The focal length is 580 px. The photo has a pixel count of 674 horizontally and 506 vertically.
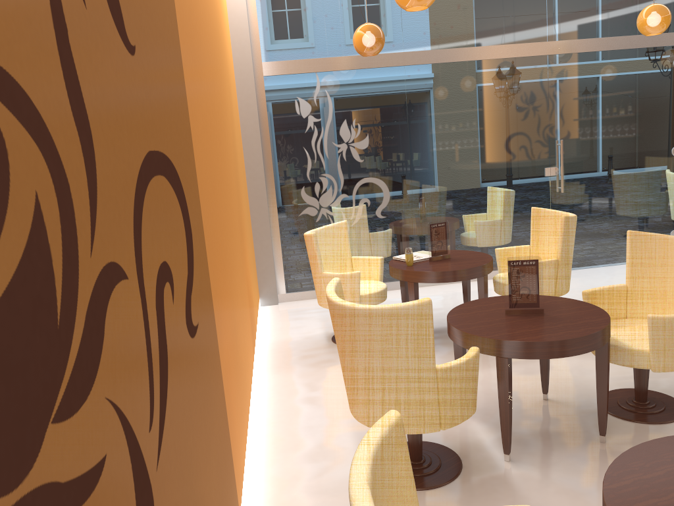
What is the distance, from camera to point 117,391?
1026mm

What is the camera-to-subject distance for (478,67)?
648 cm

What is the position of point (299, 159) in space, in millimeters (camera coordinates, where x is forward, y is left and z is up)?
(6436, 417, 1027)

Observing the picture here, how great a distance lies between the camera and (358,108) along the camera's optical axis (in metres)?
6.41

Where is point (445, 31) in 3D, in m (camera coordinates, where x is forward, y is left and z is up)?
(6.37, -1.19, 2.42)

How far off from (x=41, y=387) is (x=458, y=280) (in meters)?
4.05

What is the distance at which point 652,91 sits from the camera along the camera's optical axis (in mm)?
6741

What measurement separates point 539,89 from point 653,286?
3.59m

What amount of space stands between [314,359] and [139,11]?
3.60 m

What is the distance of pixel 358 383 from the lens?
2.80 meters

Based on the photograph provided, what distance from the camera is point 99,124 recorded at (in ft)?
3.55

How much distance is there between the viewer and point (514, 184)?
6753 millimetres

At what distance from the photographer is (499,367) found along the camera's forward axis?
297 cm

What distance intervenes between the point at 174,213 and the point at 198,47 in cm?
148

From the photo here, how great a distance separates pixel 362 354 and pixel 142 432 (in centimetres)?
164

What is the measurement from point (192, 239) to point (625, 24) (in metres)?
6.39

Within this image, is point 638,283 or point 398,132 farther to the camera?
point 398,132

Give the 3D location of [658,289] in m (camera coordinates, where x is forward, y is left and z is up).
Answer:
(3.65, -2.01, -0.23)

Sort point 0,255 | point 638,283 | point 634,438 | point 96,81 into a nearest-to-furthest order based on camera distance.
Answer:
1. point 0,255
2. point 96,81
3. point 634,438
4. point 638,283

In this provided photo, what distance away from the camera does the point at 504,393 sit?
2.99 metres

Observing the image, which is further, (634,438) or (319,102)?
(319,102)

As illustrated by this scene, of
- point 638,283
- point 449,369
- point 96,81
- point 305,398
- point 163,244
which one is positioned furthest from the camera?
point 305,398

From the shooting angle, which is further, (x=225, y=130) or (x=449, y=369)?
(x=225, y=130)
